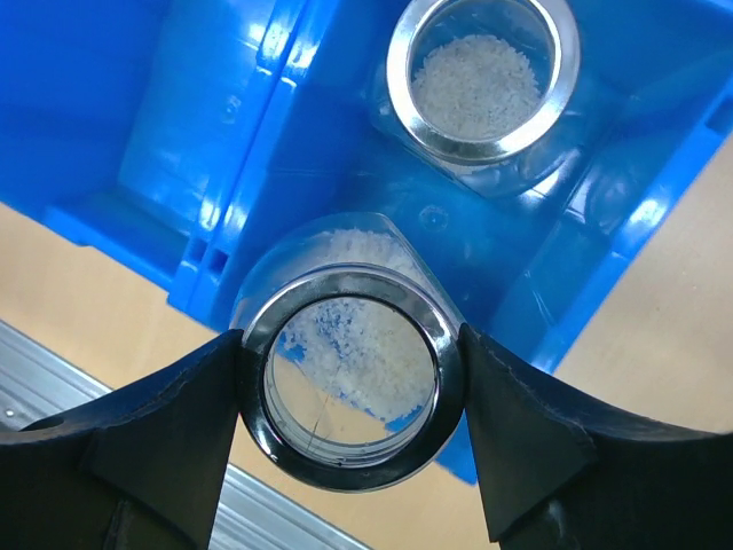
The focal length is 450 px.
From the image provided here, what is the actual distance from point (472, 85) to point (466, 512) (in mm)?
285

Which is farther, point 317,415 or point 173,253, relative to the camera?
point 173,253

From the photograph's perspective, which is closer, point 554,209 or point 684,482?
point 684,482

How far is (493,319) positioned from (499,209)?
6.8cm

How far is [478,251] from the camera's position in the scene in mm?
279

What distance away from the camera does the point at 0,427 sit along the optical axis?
0.41 m

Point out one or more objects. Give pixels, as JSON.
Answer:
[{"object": "clear glass jar", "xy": [349, 387]}]

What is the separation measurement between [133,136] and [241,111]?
176 millimetres

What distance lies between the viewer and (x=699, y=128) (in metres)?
0.15

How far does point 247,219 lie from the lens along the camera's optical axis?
19.3 centimetres

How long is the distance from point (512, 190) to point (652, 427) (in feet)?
0.71

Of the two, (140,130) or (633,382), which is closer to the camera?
(633,382)

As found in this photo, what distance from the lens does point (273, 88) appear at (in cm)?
17.8

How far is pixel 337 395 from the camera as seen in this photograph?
0.456ft

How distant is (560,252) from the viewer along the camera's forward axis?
8.96 inches

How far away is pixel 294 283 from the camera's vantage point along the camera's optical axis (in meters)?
0.13

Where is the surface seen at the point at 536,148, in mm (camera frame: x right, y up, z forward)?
(92, 72, 248)

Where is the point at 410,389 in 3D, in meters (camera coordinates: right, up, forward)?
(0.013, -0.033, 0.136)
